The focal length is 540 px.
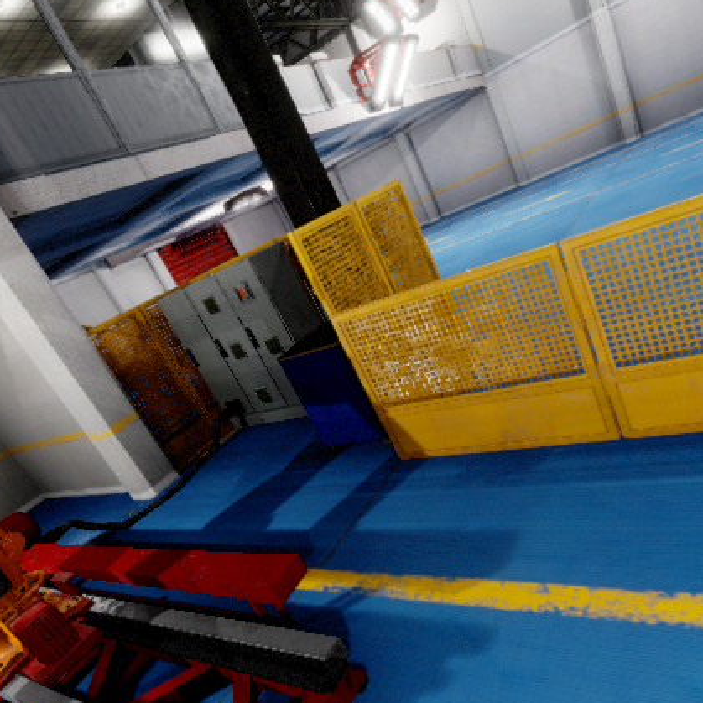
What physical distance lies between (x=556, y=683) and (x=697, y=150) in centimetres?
1328

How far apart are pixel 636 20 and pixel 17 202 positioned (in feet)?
60.4

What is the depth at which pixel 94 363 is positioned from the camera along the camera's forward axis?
7.03 m

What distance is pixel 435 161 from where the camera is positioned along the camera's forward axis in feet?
74.2

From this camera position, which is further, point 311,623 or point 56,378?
point 56,378

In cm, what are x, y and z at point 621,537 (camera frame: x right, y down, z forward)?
(154, 107, 288)

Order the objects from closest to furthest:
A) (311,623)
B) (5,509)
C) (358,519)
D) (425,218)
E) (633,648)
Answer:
(633,648)
(311,623)
(358,519)
(5,509)
(425,218)

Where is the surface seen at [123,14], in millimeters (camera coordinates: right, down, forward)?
(-4326, -6406, 11213)

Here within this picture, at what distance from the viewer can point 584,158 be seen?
19.4m

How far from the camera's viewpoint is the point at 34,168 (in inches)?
292

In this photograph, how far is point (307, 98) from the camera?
40.2ft

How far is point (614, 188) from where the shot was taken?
479 inches

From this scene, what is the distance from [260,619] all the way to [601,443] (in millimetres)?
2652

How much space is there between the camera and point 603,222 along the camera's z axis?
9.80 meters

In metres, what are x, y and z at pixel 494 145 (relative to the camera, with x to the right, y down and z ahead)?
(5.59, -7.86, 21.10)

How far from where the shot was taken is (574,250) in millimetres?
3337

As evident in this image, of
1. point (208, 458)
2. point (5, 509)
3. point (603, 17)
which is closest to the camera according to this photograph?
point (208, 458)

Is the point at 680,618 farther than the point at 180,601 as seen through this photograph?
No

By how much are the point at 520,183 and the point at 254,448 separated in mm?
17669

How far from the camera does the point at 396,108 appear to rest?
14801mm

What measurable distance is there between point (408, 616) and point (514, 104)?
811 inches

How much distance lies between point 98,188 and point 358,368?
17.7 feet

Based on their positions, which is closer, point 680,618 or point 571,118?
point 680,618
